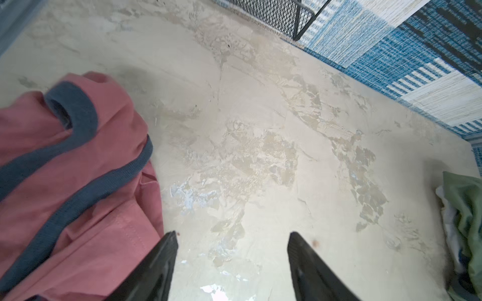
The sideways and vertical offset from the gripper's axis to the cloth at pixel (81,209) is 5.4 in left and 1.2 in down.
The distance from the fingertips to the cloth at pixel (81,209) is 5.9 in.
